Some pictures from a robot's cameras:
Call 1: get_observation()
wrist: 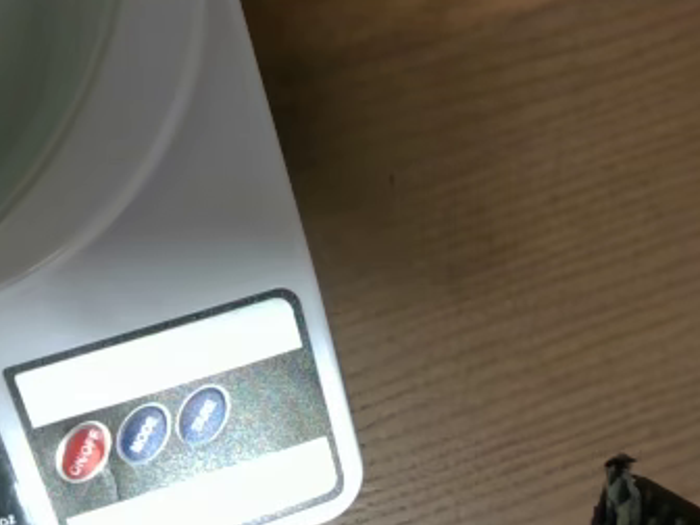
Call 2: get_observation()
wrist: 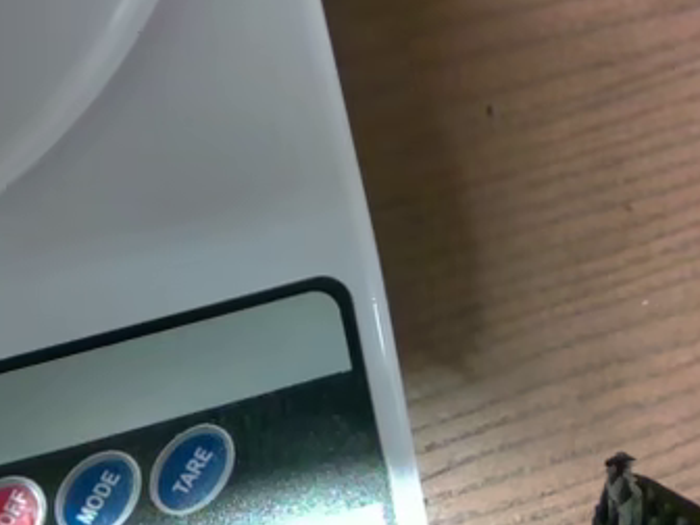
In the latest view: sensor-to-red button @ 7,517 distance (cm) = 9.3
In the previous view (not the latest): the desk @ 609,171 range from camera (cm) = 20.3
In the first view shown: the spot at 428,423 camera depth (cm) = 19.1
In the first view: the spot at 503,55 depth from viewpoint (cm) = 19.3
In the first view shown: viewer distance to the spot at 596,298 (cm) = 20.3
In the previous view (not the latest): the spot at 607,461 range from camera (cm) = 20.5
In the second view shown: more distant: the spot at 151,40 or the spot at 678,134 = spot at 678,134
